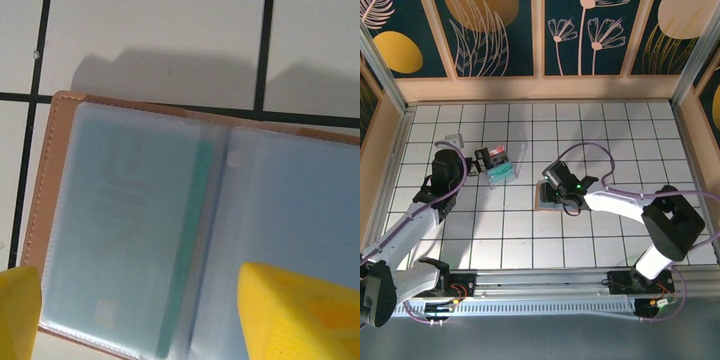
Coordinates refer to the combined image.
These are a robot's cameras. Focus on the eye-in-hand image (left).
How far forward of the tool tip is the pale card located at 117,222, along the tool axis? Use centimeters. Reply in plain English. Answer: The remaining forward travel before the fingers are even with the pale card located at 117,222 is 4.5 cm.
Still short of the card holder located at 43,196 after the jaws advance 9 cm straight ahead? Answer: No
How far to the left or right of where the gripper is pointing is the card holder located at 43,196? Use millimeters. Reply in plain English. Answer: To be in line with the card holder located at 43,196, the fingertips should slide 40 mm to the left.
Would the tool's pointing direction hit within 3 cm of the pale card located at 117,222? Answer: Yes
